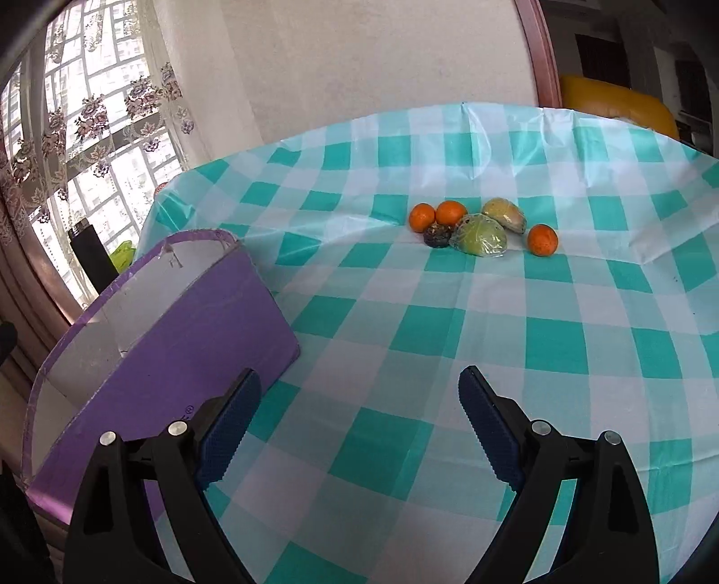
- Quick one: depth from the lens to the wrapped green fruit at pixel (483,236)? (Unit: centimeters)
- 28.6 cm from the camera.
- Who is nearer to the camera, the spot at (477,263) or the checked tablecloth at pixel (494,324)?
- The checked tablecloth at pixel (494,324) is the nearer one.
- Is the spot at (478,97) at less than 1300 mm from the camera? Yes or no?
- Yes
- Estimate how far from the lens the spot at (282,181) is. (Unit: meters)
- Roughly 0.457 m from the viewpoint.
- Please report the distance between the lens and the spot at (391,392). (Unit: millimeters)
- The depth is 199 mm.
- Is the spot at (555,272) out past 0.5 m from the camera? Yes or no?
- No
